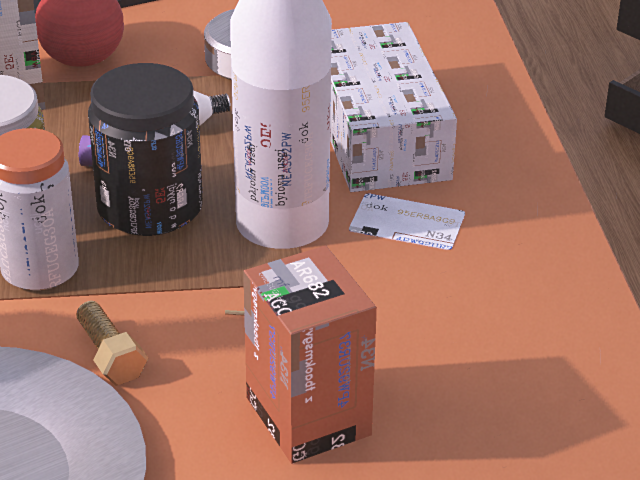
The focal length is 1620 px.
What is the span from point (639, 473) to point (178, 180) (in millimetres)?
426

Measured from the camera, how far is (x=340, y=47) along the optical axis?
142.4 cm

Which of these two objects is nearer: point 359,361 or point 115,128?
point 359,361

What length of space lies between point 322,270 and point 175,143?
22.4 cm

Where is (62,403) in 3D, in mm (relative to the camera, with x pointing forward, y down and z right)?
(1143, 115, -181)

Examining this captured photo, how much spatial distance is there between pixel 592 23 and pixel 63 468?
2.237 m

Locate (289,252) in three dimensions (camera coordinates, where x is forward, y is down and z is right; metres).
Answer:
(1.295, 0.010, -0.024)

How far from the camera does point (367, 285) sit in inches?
49.82

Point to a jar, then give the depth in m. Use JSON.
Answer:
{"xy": [35, 211], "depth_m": 1.202}

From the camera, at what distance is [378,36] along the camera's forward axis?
1440 mm

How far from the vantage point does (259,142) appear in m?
1.240

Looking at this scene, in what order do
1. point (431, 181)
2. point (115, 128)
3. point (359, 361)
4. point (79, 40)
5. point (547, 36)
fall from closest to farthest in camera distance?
point (359, 361)
point (115, 128)
point (431, 181)
point (79, 40)
point (547, 36)

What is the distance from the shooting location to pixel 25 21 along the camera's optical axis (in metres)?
1.395

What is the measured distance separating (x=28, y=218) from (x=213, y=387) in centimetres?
18.8

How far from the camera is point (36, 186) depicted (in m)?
1.192

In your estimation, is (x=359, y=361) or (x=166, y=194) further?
(x=166, y=194)

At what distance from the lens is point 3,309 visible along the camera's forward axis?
4.065 feet

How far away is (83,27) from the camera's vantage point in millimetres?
1465
